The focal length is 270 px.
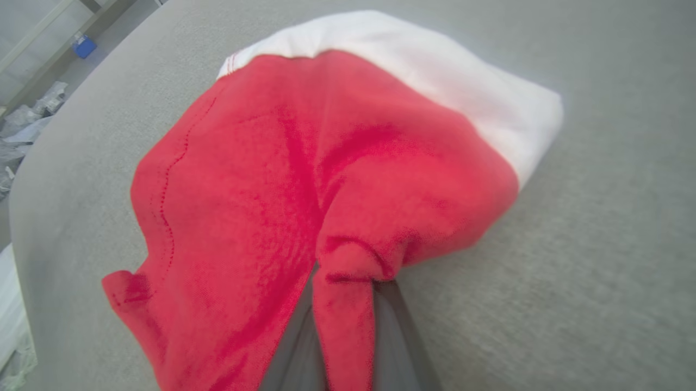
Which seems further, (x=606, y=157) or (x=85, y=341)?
(x=85, y=341)

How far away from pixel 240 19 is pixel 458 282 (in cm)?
32.4

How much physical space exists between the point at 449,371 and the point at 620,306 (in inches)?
2.23

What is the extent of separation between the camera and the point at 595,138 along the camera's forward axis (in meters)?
0.10

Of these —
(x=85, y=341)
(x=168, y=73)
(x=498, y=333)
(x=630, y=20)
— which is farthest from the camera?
(x=168, y=73)

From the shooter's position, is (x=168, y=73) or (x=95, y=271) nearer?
(x=95, y=271)

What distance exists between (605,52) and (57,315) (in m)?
0.39

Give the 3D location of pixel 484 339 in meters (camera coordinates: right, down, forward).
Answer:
(0.046, 0.048, 0.087)

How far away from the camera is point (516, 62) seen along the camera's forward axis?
0.443 feet

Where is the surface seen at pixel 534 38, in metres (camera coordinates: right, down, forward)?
(0.101, -0.084, 0.140)

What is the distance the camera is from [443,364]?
0.09 m

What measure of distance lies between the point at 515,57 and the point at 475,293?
123 millimetres

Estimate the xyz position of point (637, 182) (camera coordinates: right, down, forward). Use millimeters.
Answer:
(105, -4, 92)

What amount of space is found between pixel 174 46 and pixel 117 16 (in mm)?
2009

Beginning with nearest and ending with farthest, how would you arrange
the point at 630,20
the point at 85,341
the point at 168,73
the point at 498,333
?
the point at 498,333 → the point at 630,20 → the point at 85,341 → the point at 168,73

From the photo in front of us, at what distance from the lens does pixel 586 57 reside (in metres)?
0.12

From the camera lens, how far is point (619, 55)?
0.12m

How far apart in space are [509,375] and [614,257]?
5.2cm

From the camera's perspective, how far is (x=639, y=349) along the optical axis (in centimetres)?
7.2

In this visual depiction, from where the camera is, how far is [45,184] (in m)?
0.29

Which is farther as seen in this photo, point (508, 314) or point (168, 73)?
point (168, 73)

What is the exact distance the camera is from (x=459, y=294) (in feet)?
0.31

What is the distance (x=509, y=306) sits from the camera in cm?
8.8
